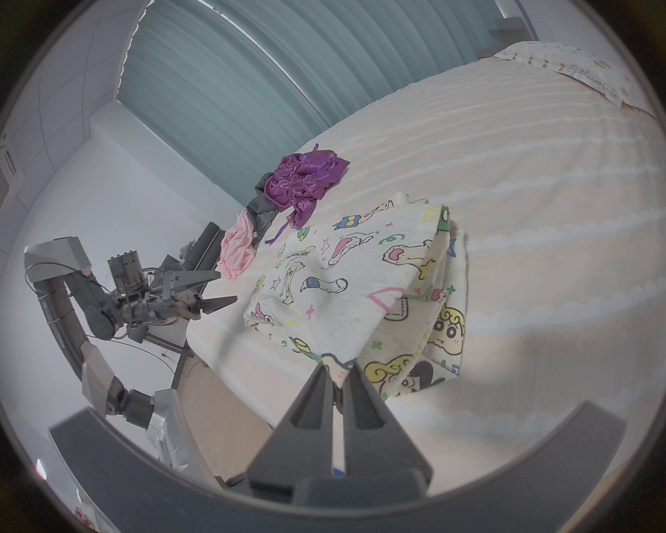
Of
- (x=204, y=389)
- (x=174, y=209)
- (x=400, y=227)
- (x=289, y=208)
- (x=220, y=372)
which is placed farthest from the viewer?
(x=174, y=209)

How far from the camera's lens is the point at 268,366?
22.8 centimetres

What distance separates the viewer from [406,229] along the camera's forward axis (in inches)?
5.43

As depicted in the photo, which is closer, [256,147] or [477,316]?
[477,316]

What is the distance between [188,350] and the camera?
1714 millimetres

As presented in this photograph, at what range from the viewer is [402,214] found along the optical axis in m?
0.157

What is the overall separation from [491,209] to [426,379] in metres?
0.184

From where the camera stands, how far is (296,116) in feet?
3.970

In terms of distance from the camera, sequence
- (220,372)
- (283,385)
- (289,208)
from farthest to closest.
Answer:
(289,208) → (220,372) → (283,385)

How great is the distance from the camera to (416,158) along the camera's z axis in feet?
0.904

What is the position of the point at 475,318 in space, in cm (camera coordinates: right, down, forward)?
(11.3, 4.1, 11.6)

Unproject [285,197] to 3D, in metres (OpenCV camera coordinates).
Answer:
(-0.145, -0.217, 0.530)

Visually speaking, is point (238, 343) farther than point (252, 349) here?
Yes

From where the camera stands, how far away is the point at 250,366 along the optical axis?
253 millimetres

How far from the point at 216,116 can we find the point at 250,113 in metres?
0.393

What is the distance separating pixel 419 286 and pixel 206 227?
2489mm

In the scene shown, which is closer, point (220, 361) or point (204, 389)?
point (220, 361)

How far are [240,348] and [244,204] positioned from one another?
2413 mm

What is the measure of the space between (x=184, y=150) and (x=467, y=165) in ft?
8.857

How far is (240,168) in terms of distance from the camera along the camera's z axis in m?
1.729

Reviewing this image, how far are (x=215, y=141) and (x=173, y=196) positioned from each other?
85.2 centimetres

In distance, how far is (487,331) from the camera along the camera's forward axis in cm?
10.5

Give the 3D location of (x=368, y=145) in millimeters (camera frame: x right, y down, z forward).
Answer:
(101, -338, 439)
